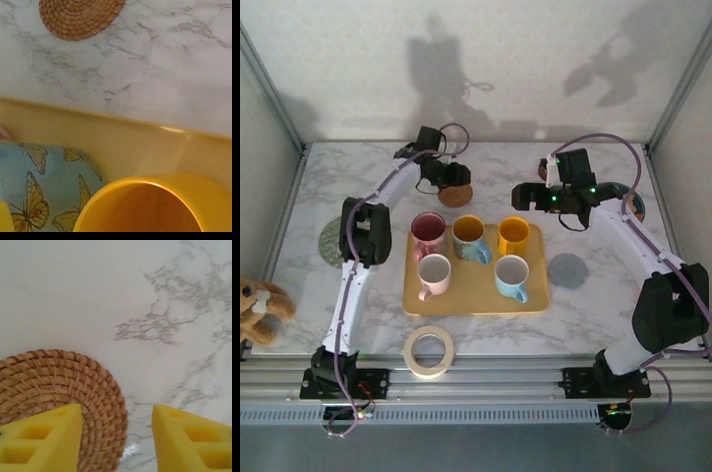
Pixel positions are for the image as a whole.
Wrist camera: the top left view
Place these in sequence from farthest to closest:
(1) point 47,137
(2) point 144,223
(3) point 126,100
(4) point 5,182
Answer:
(1) point 47,137
(3) point 126,100
(2) point 144,223
(4) point 5,182

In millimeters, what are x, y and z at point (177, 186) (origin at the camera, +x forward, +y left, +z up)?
(180, -33, -37)

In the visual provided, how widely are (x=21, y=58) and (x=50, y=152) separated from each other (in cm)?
15.4

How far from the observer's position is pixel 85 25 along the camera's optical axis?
0.340 meters

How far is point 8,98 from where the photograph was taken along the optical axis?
1.195 feet

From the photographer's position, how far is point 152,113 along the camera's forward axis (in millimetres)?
295

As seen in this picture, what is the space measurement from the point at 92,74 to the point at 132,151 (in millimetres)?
88

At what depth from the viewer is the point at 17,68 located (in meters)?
0.381

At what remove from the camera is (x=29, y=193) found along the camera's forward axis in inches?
8.75

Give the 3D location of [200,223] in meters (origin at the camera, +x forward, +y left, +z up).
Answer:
(0.164, -0.041, -0.052)

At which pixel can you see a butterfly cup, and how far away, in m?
[14,181], 0.216 m

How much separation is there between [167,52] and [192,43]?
0.024m

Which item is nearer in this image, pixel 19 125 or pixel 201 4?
pixel 201 4

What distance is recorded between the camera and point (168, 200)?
26.6 cm

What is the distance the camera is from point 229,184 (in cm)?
24.9

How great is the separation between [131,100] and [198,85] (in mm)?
64

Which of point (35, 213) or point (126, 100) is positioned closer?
point (35, 213)

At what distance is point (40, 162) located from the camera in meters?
0.244
